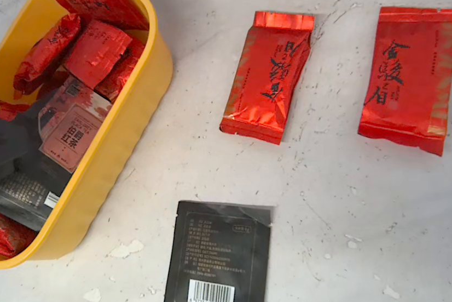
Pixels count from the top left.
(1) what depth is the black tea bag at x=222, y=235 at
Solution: 0.291 m.
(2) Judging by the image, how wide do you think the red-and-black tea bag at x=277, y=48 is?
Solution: 0.052 m.
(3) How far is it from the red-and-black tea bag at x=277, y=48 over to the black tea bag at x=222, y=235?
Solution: 0.149 m.
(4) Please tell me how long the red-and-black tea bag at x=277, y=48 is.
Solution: 0.104 m.
